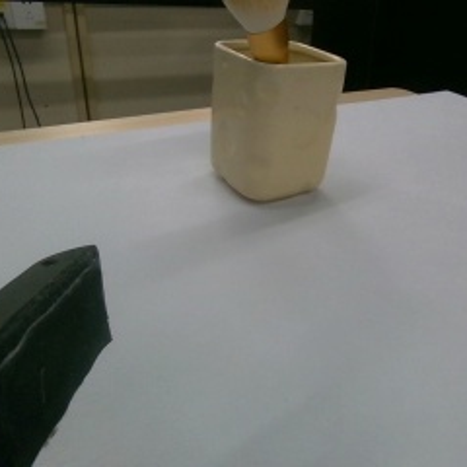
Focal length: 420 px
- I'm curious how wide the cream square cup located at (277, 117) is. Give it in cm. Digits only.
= 9.6
